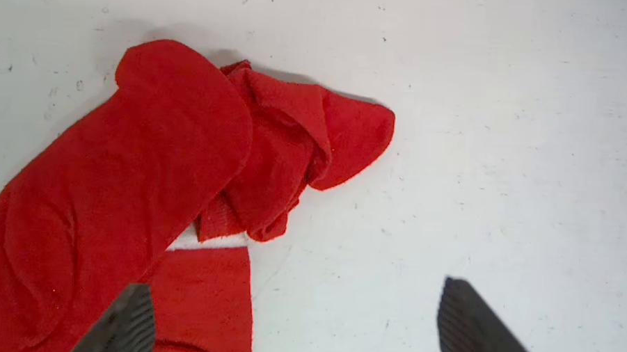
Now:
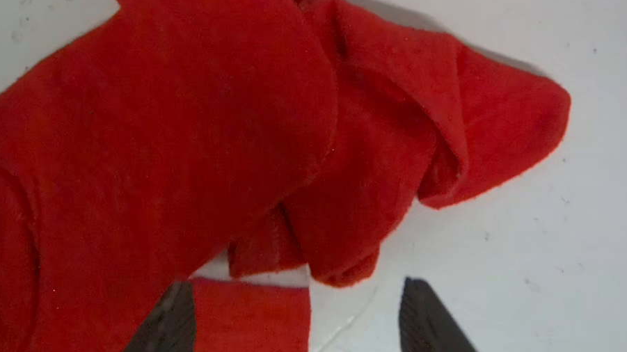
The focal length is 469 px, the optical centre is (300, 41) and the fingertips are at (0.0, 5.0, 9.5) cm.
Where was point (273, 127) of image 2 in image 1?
[217, 146]
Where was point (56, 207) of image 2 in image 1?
[85, 216]
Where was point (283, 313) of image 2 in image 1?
[233, 265]
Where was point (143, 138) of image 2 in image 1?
[138, 164]
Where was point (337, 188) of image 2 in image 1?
[257, 179]
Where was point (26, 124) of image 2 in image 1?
[61, 168]
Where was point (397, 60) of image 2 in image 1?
[287, 102]
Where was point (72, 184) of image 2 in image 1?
[94, 200]
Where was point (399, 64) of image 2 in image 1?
[288, 104]
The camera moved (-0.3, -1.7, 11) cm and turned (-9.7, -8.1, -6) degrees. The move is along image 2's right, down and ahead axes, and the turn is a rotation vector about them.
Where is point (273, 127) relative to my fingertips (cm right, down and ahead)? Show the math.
Same point in image 1: (217, 146)
Lens distortion: small, but non-square pixels can throw off triangulation
Depth ≈ 13.0 cm
Right of the camera = (x - centre x) * depth / focal length = (273 - 300) * 13.0 / 469 = -0.7 cm
Down from the camera = (y - centre y) * depth / focal length = (127 - 41) * 13.0 / 469 = 2.4 cm
Offset = (right, down, depth) - fingertips = (-0.7, 2.4, 13.0) - (0.0, 5.0, 9.5) = (-0.7, -2.6, 3.5) cm
Between the fingers? no
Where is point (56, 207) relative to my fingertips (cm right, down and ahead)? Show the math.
Same point in image 1: (85, 216)
Lens distortion: small
With the camera's turn undone = (85, 216) rotated by (9.7, 8.1, 6) degrees = (157, 106)
Shift in x = 157 - 56 = 101 px
Pixels from centre = 157 - 300 = -143 px
Depth = (focal length * move right - pixels from centre * move ahead) / shift = (469 * (-0.3) - (-143) * 11) / 101 = (-140.7 - (-1573)) / 101 = 1432.3 / 101 = 14.2 cm
Right of the camera ≈ -7.4 cm
Down from the camera ≈ 4.7 cm
Offset = (right, down, depth) - fingertips = (-7.4, 4.7, 14.2) - (0.0, 5.0, 9.5) = (-7.4, -0.3, 4.7) cm
Between the fingers? no
